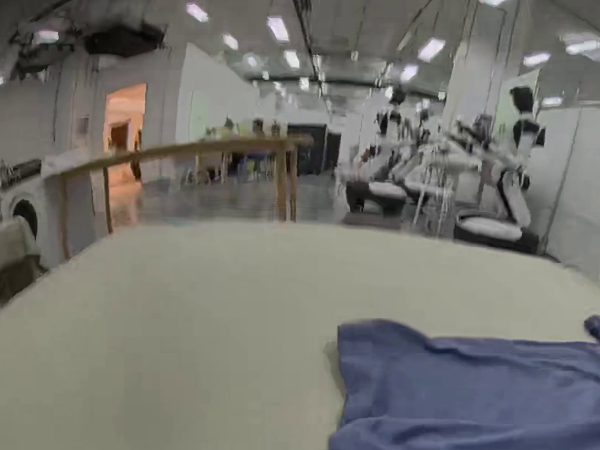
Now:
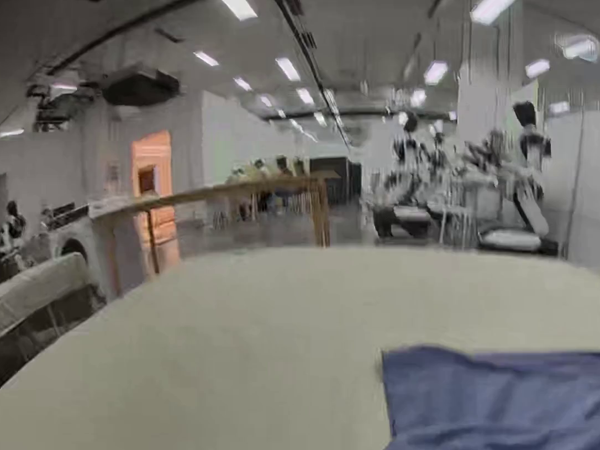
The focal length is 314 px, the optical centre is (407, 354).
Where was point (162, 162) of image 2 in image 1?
[135, 119]
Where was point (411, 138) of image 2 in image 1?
[396, 111]
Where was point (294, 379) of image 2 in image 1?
out of view
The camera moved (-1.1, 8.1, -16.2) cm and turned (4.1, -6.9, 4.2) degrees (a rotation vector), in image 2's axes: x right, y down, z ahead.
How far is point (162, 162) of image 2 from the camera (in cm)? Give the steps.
Match in image 1: (135, 119)
Lens distortion: too large to triangulate
Depth ≈ 462.0 cm
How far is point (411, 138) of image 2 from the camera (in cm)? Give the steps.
Match in image 1: (396, 111)
Lens distortion: too large to triangulate
Depth ≈ 323.6 cm
